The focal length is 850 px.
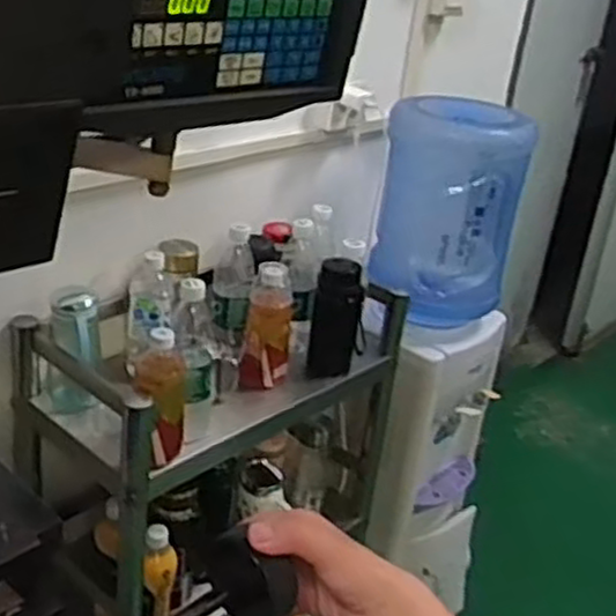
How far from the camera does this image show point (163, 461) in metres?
1.072

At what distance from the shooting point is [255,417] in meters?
1.254

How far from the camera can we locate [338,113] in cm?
144.2

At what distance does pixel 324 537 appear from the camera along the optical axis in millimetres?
530

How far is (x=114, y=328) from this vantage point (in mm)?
1328

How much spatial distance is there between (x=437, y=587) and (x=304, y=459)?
0.423m

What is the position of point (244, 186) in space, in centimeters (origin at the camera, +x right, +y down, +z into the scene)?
(-10.3, -19.6, 136.1)

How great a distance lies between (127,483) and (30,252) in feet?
2.437

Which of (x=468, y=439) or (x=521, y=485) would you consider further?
(x=521, y=485)

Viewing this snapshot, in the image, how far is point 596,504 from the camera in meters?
1.895

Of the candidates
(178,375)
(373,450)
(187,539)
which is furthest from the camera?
(373,450)

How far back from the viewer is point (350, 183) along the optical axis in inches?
59.03

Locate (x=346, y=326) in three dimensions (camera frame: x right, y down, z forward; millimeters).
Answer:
(57, 28, 1304)

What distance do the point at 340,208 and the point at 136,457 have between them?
0.676 metres

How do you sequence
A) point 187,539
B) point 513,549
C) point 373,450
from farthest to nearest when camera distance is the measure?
1. point 513,549
2. point 373,450
3. point 187,539

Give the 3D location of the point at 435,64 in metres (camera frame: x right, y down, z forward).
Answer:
(0.290, -0.558, 1.946)

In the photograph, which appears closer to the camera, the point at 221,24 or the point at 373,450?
the point at 221,24

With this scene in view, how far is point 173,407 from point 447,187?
0.596 meters

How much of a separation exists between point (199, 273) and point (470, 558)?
3.008 ft

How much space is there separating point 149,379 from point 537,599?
120.7 centimetres

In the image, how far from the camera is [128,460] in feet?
3.448

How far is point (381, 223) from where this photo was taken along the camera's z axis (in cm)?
147.6

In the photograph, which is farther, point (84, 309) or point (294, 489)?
point (294, 489)
